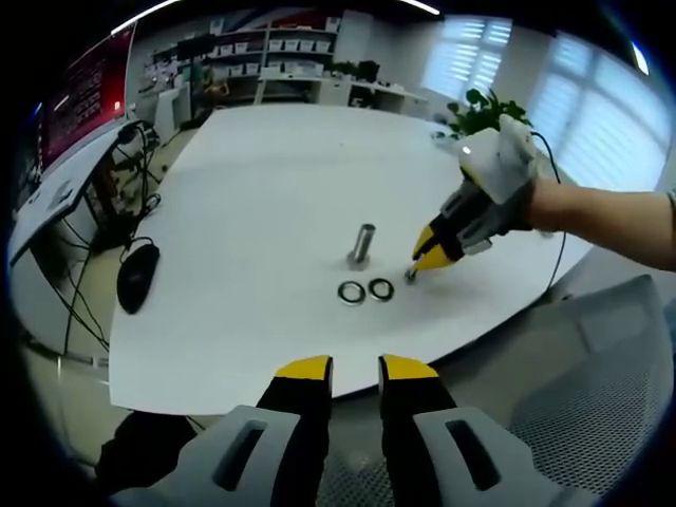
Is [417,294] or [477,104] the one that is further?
[477,104]

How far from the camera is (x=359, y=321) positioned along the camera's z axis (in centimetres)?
26.7

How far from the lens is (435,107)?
3182mm

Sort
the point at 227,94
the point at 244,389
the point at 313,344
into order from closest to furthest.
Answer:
the point at 244,389
the point at 313,344
the point at 227,94

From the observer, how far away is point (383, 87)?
2838mm

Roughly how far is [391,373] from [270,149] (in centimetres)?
60.0

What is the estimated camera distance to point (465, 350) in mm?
261

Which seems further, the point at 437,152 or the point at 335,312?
the point at 437,152

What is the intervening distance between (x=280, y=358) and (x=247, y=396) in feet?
0.194

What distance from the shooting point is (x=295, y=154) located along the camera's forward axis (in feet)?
1.702

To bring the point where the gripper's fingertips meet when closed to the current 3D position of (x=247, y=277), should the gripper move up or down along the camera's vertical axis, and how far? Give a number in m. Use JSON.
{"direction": "up", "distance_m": 0.024}

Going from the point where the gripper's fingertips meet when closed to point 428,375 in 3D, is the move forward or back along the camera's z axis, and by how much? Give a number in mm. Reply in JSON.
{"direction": "back", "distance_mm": 37}

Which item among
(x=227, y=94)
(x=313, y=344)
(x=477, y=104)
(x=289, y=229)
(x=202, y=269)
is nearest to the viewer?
(x=313, y=344)

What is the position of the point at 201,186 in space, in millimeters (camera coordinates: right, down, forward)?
(-318, -150, 382)

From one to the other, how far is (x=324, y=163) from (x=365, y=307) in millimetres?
381

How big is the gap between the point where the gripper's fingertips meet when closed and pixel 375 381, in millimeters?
134

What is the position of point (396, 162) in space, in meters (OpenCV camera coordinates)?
(0.131, -0.272, 0.593)

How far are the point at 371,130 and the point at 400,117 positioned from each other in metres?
0.465

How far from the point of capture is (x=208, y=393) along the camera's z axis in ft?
0.566

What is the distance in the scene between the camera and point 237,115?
2.398ft

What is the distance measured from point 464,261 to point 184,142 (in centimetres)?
344.4

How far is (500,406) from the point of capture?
0.206 metres

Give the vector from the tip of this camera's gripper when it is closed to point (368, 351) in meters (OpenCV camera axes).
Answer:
(0.023, 0.058, 0.119)

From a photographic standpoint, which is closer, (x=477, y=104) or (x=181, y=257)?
(x=181, y=257)

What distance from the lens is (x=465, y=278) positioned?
346mm

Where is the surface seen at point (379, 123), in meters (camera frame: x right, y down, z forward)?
(0.130, -0.601, 0.872)

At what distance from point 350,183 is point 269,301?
12.28 inches
